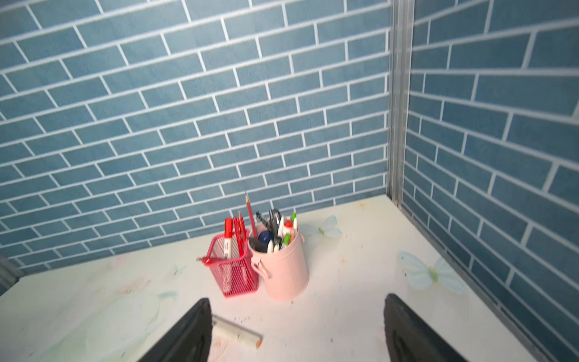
Prompt: Say how the jaws should travel, in their own frame, to arrive at the loose pen near (236, 334). I need it in inches. Number only. Count right and down and forward as positive.
Response: [-3.9, 11.1, 5.7]

